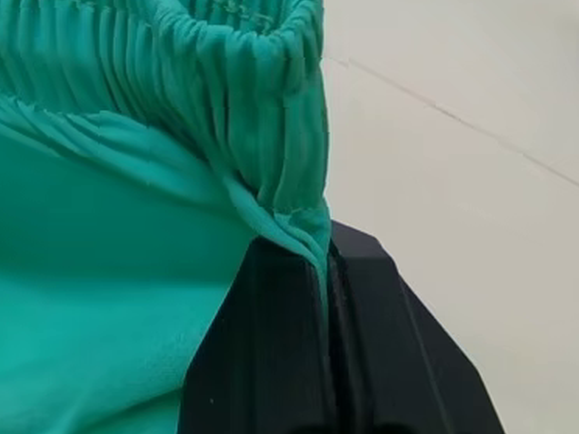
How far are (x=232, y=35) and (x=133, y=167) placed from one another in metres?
0.029

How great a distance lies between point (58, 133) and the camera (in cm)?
8.9

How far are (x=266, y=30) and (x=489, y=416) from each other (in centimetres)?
5.3

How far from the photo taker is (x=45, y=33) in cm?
8.4

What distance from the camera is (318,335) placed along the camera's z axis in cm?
6.8

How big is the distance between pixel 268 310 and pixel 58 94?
4.6 centimetres

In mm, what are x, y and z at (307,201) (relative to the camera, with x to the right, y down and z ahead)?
(2, -2, 78)

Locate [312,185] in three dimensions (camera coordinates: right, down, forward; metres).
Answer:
(0.003, -0.004, 0.077)

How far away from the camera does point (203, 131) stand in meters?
0.076

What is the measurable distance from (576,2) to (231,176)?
1.454ft

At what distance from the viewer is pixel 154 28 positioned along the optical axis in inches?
3.04

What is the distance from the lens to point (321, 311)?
0.232ft

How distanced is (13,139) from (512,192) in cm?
22.2

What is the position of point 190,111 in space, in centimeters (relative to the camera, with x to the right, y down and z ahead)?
(-1.2, -1.3, 7.4)

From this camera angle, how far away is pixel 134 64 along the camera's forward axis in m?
0.081

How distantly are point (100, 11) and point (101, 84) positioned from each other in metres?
0.010

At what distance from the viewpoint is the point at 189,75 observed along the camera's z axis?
2.81 inches

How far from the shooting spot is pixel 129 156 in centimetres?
8.8
